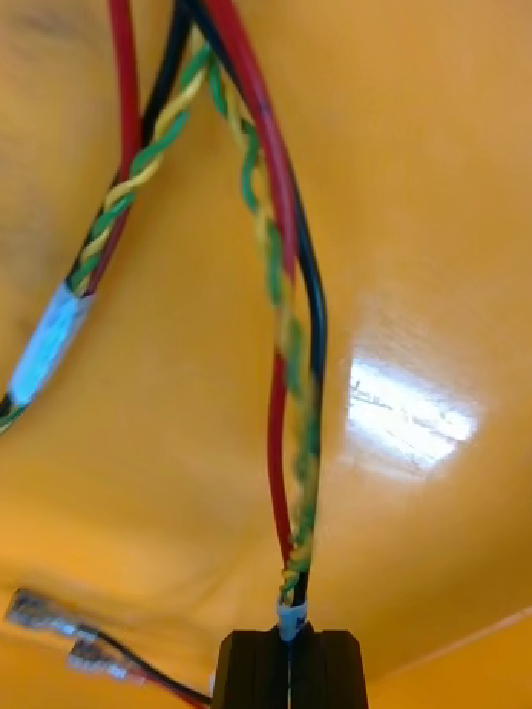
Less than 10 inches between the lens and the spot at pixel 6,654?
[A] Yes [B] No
[A] Yes
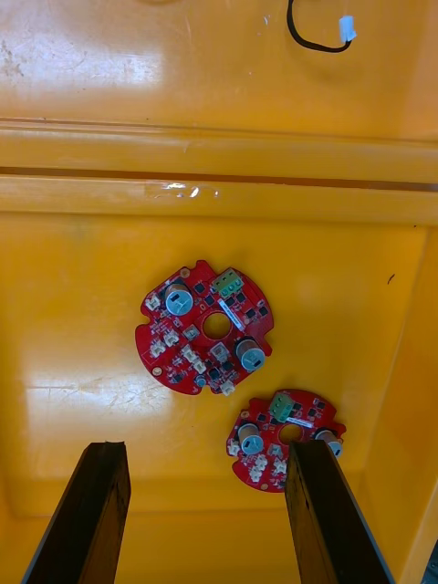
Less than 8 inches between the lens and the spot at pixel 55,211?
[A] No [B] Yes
[B] Yes
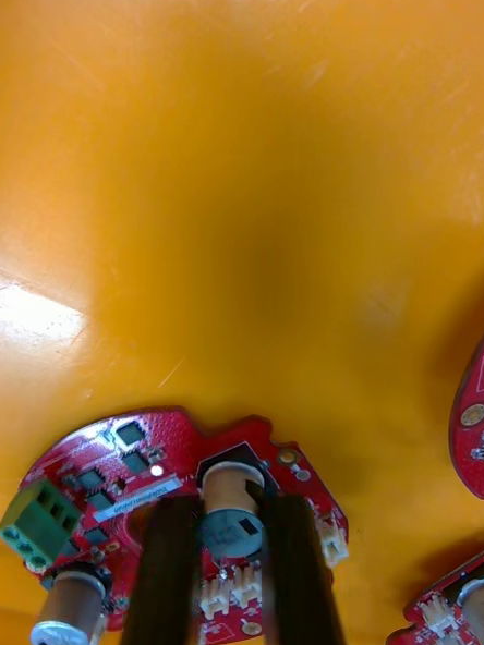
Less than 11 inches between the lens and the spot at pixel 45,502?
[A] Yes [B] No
[A] Yes
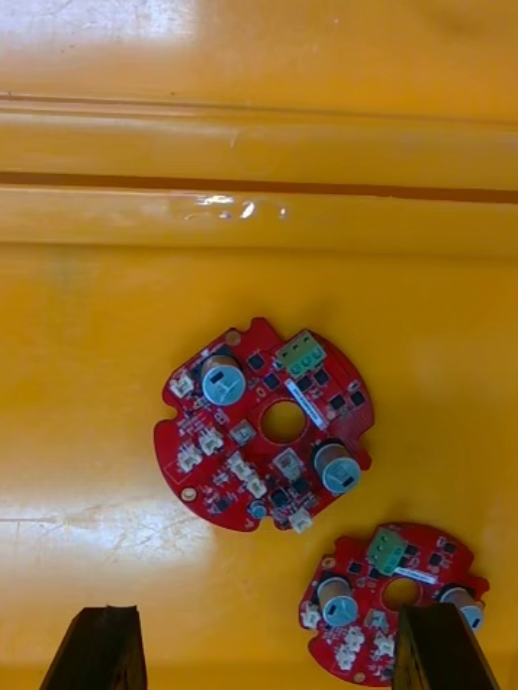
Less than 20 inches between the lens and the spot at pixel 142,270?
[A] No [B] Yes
[B] Yes
